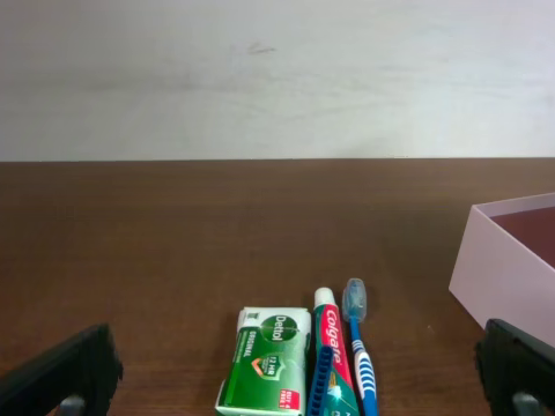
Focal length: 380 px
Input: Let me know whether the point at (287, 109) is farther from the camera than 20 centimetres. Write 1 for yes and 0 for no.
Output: 1
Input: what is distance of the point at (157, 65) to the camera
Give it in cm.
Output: 54.8 centimetres.
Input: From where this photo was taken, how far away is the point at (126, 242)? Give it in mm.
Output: 430 millimetres.
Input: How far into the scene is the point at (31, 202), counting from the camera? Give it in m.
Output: 0.511 metres.
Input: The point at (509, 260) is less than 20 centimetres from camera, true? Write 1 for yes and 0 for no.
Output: 0
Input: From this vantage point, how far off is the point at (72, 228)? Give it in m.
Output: 0.456 metres.
